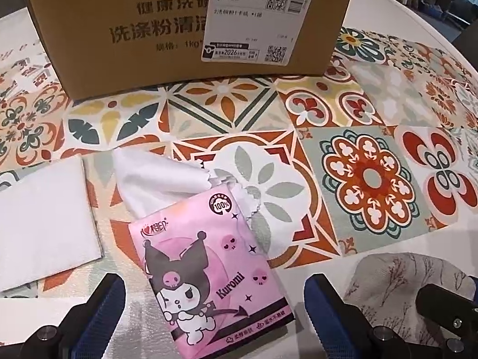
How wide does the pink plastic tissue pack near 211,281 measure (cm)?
approx. 5.0 cm

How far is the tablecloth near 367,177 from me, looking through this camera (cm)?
approx. 17.4 cm

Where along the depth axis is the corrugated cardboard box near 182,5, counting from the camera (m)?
approx. 0.148 m

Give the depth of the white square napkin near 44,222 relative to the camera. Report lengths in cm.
approx. 15.1 cm

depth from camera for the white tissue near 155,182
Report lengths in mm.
approx. 153 mm

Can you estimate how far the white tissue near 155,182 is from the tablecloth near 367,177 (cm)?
approx. 14.2 cm

